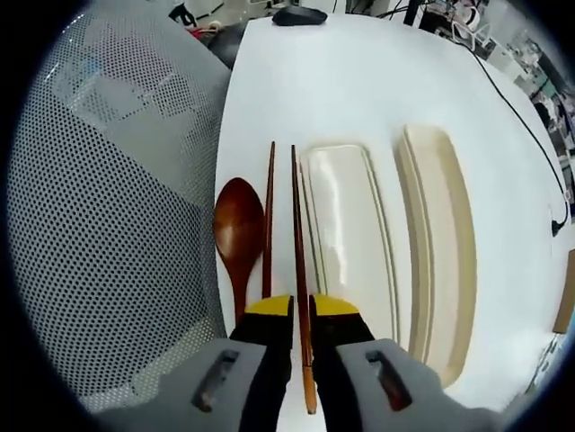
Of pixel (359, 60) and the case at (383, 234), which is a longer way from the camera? Pixel (359, 60)
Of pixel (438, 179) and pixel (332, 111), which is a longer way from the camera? Pixel (332, 111)
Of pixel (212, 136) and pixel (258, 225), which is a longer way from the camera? Pixel (212, 136)
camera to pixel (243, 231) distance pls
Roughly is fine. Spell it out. Five inches
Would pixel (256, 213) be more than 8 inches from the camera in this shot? No
